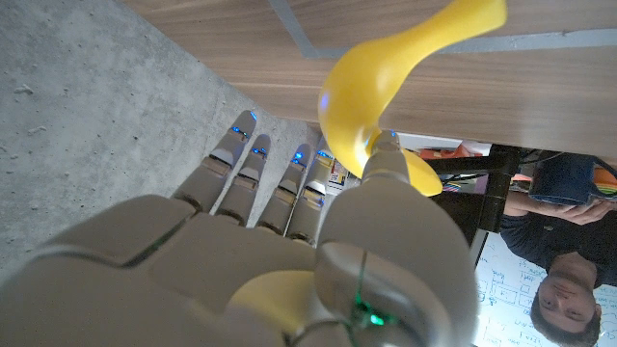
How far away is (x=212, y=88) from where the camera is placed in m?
0.43

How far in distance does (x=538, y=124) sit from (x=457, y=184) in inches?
14.83

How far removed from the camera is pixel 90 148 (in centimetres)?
28.5

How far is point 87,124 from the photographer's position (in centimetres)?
27.8

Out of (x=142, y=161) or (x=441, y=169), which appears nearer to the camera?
(x=142, y=161)

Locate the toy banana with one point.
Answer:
[371, 96]

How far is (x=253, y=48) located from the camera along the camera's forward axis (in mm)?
299

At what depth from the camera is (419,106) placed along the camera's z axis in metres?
0.33

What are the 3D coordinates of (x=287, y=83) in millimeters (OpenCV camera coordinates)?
(-29, -156, 379)

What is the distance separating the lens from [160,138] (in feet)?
1.17

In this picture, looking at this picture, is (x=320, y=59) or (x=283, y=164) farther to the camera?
(x=283, y=164)

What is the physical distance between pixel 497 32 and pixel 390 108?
0.610 feet

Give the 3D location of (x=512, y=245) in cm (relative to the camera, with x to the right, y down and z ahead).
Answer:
(102.6, 30.4, 105.4)

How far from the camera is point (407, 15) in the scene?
0.18 meters

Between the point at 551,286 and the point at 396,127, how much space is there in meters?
1.08

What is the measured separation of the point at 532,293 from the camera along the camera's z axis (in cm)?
139.5

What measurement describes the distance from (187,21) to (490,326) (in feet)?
7.15
